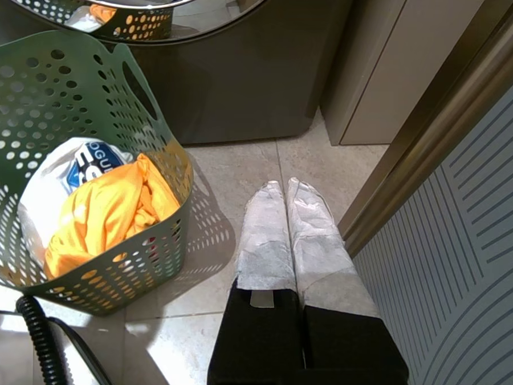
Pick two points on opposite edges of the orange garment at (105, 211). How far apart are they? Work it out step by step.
Actual span ~ 21.5 cm
Endpoints: (47, 243), (164, 179)
Apparent span = sqrt((164 - 47)**2 + (243 - 179)**2) = 133 px
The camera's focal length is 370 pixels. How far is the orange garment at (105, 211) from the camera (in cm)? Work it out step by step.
Distance from the camera = focal length * actual span / apparent span = 370 * 21.5 / 133 = 59.8 cm
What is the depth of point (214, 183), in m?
0.82
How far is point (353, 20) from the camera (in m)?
0.68
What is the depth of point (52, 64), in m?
0.59
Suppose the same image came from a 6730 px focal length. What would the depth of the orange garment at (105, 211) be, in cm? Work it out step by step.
Distance from the camera = focal length * actual span / apparent span = 6730 * 21.5 / 133 = 1087.9 cm
